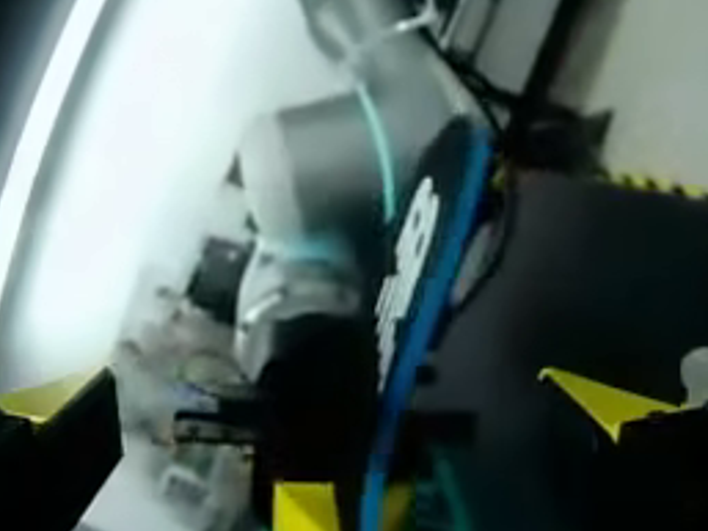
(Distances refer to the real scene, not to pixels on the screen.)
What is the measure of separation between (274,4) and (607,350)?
292.9 centimetres

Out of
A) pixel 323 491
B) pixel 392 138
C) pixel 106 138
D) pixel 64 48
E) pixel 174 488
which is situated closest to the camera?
pixel 323 491

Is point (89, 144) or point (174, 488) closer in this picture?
point (89, 144)

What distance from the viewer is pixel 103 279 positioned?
10.789 feet

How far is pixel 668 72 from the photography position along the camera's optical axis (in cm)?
191.3

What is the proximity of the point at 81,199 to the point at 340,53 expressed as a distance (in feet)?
10.464

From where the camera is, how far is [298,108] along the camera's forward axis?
40.0 cm

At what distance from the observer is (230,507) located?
308.0cm

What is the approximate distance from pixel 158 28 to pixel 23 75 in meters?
0.838

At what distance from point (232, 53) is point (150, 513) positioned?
9.541 feet

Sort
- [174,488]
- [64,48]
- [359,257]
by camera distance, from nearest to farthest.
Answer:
[359,257] < [64,48] < [174,488]

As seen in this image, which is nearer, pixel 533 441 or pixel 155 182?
pixel 533 441

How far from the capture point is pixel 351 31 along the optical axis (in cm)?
44.1

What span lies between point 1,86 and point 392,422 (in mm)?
3481

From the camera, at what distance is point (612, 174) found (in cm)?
212.1

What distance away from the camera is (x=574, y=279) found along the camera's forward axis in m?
0.608

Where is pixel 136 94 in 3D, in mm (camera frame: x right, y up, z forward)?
(-1247, 946, 3052)

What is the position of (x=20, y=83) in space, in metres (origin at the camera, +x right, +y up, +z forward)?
(-1.889, 0.959, 2.779)

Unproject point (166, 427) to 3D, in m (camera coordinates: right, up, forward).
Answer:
(-1.155, -1.060, 3.458)

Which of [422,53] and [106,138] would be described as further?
[106,138]

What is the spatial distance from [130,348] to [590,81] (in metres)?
2.990

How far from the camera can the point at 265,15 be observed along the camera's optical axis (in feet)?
9.626

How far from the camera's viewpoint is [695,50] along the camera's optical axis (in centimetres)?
175.8
